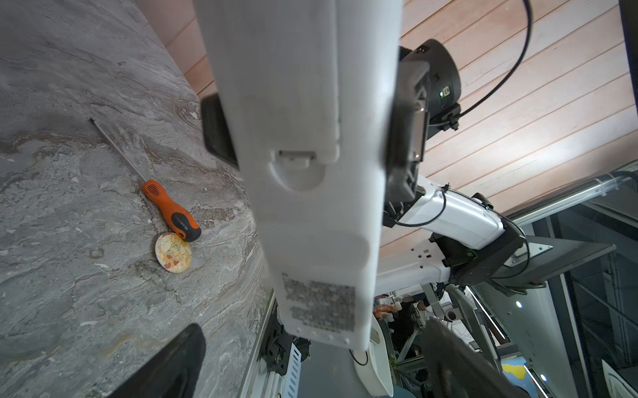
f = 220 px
Prompt: Is the round disc @ [172, 252] to the gripper's left or to its right?
Response: From what I can see, left.

Prompt: Locate the orange-handled screwdriver and estimate the distance from the camera (metres).
Response: [168, 210], 0.325 metres

